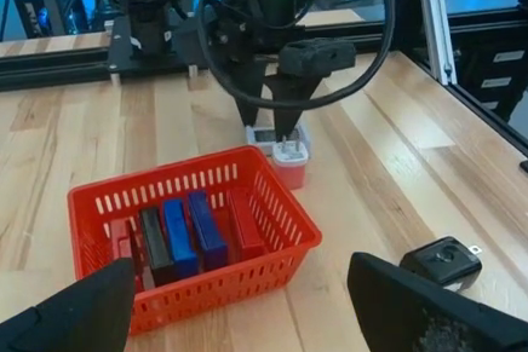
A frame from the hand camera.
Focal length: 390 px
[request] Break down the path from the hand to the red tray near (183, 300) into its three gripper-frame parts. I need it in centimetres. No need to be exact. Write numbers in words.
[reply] left three centimetres, then down nine centimetres, then forward eleven centimetres
